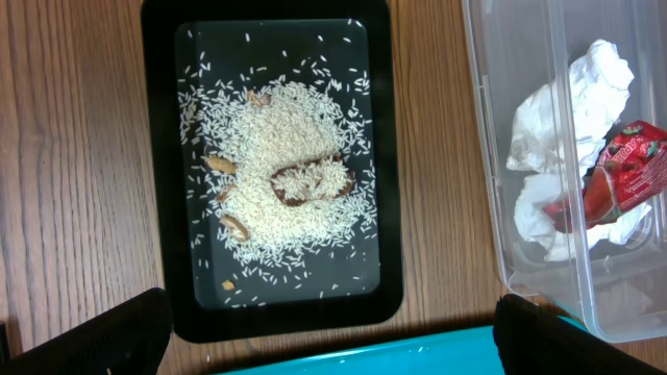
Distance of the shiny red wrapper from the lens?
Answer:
approximately 0.302 meters
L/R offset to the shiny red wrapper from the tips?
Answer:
right: 0.265 meters
